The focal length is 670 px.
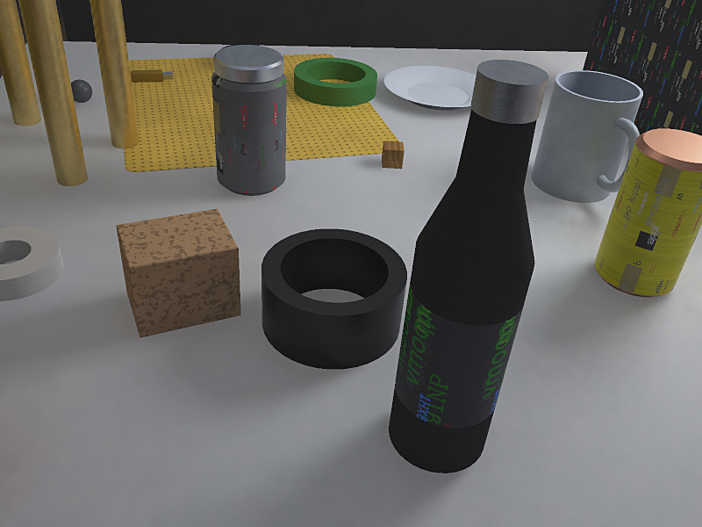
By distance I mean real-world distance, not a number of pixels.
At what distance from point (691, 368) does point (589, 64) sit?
513mm

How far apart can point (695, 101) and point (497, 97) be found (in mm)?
541

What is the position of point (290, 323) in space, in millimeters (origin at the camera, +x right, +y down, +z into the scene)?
(-40, 40, 446)

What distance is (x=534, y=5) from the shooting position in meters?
1.278

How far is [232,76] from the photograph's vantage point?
0.569 m

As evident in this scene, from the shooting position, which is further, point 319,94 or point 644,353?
point 319,94

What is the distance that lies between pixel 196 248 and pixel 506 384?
230 mm

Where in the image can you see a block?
(392, 155)

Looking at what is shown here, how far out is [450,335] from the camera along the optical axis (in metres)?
0.335

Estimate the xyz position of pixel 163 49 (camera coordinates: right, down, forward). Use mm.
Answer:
(-264, -301, 948)

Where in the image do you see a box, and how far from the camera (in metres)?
(180,270), 0.453 metres

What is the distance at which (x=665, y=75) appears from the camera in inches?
29.48

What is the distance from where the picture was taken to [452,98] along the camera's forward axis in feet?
2.822

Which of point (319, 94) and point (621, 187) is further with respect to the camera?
point (319, 94)

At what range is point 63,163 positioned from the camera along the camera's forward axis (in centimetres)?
61.6

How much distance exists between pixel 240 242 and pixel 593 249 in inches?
12.32

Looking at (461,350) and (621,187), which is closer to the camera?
(461,350)

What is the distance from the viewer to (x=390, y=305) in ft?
1.471

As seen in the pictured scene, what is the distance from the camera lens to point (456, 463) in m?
0.392

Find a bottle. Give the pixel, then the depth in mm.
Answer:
(469, 279), 315 mm
